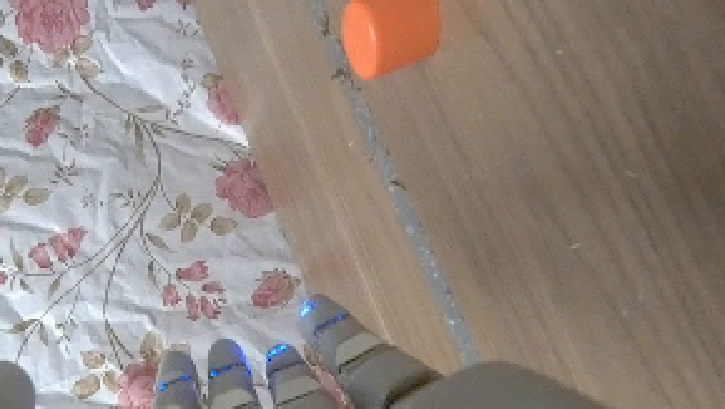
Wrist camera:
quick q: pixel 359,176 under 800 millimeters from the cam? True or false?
True
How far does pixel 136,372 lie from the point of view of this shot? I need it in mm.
446 millimeters
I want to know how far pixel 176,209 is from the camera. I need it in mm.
518 millimeters
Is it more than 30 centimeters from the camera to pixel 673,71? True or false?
False
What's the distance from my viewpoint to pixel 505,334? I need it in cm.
24.2 centimeters
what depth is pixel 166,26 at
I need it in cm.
58.5 centimeters
